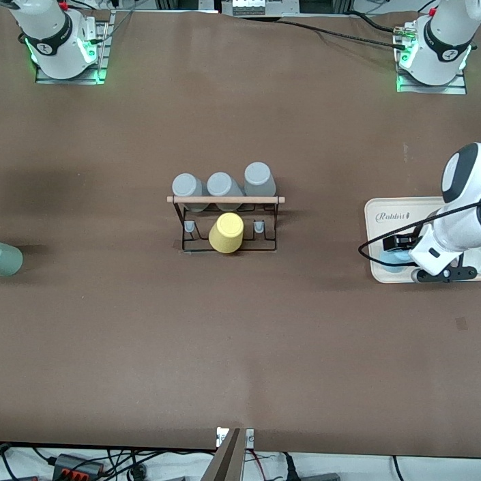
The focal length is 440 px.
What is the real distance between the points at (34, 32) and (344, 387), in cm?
114.1
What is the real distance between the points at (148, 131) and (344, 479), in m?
0.977
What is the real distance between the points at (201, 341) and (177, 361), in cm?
7.0
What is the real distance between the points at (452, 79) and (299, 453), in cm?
106.8
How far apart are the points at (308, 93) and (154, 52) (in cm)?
46.6
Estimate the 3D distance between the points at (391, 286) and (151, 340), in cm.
58.4
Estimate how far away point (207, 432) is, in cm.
97.1
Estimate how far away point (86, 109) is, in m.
1.240
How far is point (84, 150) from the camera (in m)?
1.197
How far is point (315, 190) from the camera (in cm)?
116.4
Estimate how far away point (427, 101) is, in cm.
124.6
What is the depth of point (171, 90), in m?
1.259
